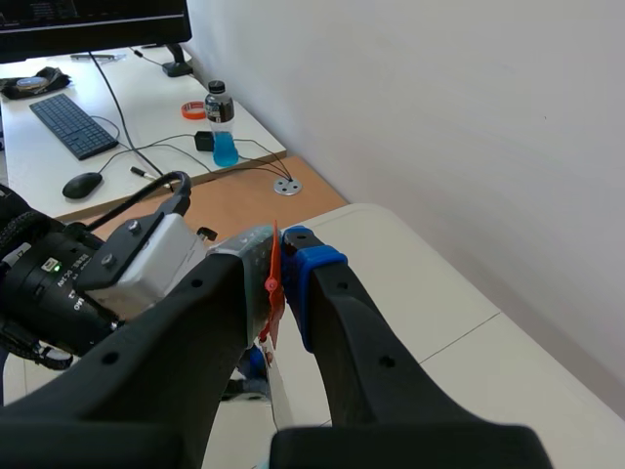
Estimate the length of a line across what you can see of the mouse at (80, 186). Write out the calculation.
True size ≈ 9.1 cm
Endpoints: (68, 197), (96, 173)
Size in pixels = sqrt((96 - 68)^2 + (197 - 173)^2) = 37 px
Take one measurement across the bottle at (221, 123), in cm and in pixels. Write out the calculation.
True size ≈ 22.9 cm
Endpoints: (217, 80), (225, 166)
Size in pixels = sqrt((225 - 217)^2 + (166 - 80)^2) = 86 px
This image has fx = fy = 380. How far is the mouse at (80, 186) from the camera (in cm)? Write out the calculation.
Distance = focal length * true size / size in pixels = 380 * 9.1 / 37 = 93.5 cm
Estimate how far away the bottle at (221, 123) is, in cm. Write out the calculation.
Distance = focal length * true size / size in pixels = 380 * 22.9 / 86 = 101.2 cm
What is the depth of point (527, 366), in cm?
44.7
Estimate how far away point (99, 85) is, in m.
1.35
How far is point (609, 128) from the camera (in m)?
0.46
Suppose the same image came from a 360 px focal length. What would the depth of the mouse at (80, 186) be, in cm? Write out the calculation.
Distance = focal length * true size / size in pixels = 360 * 9.1 / 37 = 88.5 cm
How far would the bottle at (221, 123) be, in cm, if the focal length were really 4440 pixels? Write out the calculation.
Distance = focal length * true size / size in pixels = 4440 * 22.9 / 86 = 1182.3 cm
